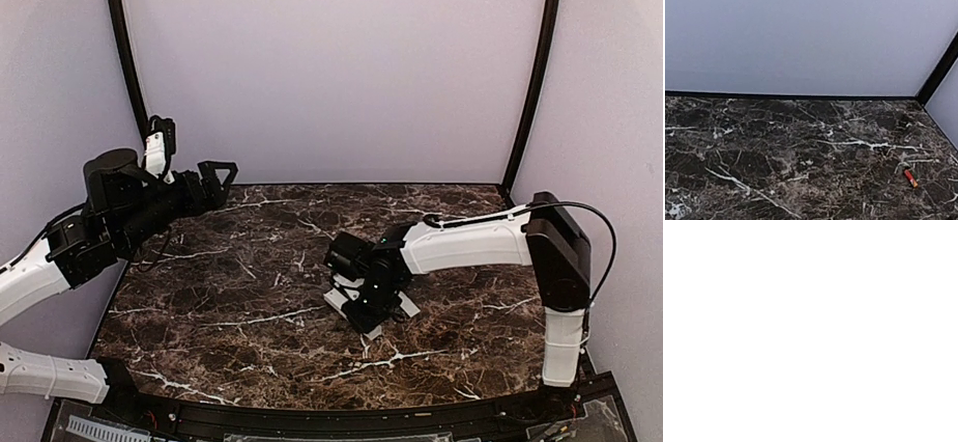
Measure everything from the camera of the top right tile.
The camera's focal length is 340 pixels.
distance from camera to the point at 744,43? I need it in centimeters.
63.0
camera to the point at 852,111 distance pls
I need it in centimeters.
79.9
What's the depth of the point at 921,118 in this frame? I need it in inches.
35.6
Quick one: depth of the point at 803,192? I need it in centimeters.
56.5
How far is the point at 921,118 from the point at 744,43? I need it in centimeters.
53.4
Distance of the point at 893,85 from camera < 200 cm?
Yes.
